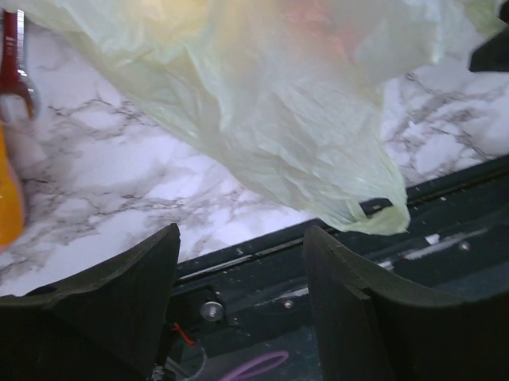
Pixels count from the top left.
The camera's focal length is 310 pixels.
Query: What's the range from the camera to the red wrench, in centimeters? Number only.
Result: 31.4
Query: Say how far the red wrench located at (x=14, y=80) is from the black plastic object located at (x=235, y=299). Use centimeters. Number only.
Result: 35.1
